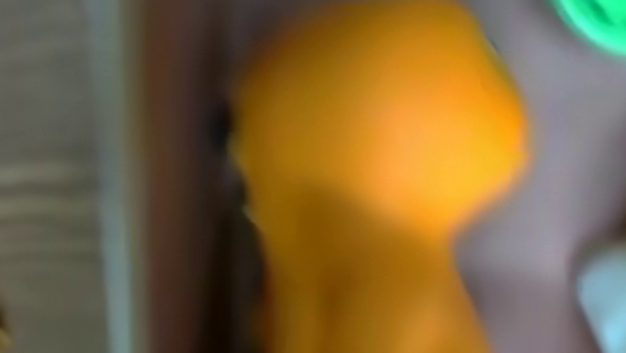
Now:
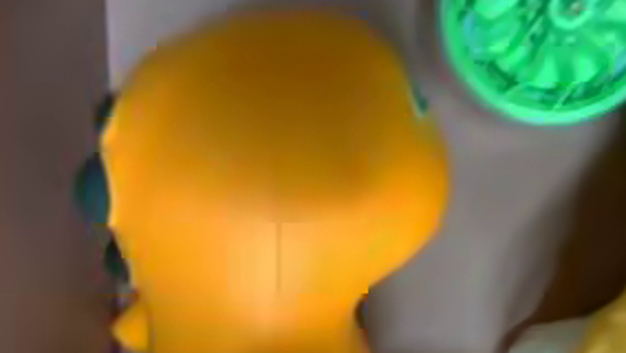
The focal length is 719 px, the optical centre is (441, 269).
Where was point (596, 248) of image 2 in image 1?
out of view
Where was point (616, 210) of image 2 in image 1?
out of view
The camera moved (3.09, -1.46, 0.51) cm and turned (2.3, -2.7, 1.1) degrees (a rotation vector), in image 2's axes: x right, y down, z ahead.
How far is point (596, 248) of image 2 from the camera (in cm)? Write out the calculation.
In image 1: out of view, so can't triangulate
Estimated depth: about 19.2 cm
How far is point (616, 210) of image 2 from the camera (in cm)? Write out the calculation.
In image 1: out of view, so can't triangulate
Estimated depth: about 18.9 cm
